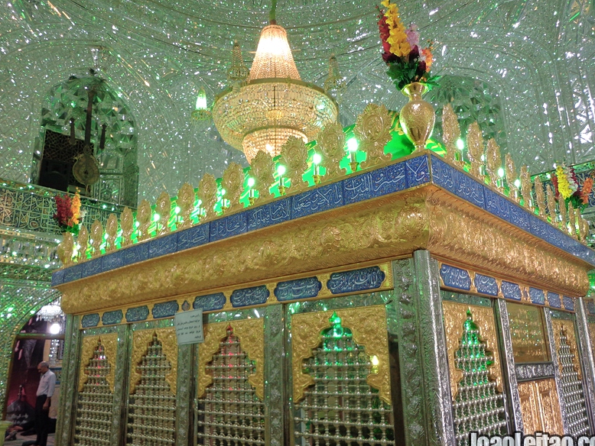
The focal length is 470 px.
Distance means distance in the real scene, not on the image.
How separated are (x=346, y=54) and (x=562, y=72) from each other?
288 cm

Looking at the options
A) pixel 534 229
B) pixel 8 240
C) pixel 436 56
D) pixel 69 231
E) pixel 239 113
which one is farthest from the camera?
pixel 436 56

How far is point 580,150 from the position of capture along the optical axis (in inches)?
165

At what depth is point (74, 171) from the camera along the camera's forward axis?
610cm

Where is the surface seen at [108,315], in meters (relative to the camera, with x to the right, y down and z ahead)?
(-1.25, 0.62, 3.13)

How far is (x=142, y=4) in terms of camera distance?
243 inches

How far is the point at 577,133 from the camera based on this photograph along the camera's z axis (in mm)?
4235

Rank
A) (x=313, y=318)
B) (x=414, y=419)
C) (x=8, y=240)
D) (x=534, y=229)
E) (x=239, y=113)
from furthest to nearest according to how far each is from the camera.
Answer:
1. (x=8, y=240)
2. (x=239, y=113)
3. (x=534, y=229)
4. (x=313, y=318)
5. (x=414, y=419)

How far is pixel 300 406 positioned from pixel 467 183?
112cm

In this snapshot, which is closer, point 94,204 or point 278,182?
point 278,182

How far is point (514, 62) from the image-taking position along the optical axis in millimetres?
4917

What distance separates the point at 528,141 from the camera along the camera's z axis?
4.52 meters

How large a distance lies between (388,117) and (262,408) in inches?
53.7

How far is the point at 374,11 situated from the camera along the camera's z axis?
6.40m

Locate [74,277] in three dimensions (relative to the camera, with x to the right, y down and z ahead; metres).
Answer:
(-1.60, 0.39, 3.38)

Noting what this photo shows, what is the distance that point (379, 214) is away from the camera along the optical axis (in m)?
1.73

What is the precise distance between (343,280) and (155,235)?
1303 mm

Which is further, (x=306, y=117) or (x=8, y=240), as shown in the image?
(x=8, y=240)

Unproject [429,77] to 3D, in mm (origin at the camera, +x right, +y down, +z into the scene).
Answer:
(509, -561, 1795)

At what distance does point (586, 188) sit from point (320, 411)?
2635 millimetres

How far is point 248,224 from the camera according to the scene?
2167mm

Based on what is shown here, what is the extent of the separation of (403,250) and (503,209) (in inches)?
26.7

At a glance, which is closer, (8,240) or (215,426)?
(215,426)
